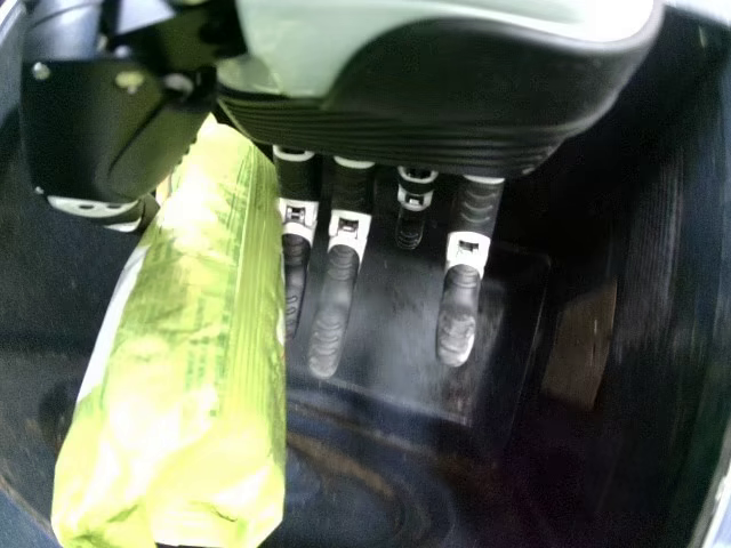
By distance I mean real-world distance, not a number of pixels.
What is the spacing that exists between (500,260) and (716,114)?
272 millimetres

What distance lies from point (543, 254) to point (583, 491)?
0.771 ft

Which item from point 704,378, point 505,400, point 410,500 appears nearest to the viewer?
point 704,378

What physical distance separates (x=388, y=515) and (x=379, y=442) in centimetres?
13.5

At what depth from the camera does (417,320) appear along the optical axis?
37.2cm

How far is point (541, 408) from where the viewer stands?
237 millimetres

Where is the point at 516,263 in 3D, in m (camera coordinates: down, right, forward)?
(0.014, 0.119, 0.353)

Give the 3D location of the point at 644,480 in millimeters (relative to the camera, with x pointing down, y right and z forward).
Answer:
(64, 73, 89)

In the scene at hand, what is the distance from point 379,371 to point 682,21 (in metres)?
0.343

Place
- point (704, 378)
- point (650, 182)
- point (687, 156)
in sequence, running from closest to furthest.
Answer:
point (704, 378) < point (687, 156) < point (650, 182)

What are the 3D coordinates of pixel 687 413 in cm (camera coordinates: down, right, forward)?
(4.1, 7.6, 8.1)

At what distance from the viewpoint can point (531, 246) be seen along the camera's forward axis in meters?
0.339

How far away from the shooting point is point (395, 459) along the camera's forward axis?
0.281 m

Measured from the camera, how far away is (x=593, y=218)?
0.225m

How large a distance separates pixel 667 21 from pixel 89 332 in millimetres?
370

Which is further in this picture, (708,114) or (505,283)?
(505,283)

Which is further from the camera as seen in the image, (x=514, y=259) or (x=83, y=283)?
(x=514, y=259)

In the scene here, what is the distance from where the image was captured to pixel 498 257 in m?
0.359

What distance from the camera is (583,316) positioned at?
20.5cm

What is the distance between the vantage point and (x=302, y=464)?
0.724 feet

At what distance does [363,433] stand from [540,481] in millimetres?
172

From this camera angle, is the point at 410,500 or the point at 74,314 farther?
the point at 74,314

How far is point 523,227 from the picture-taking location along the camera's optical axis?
315 millimetres
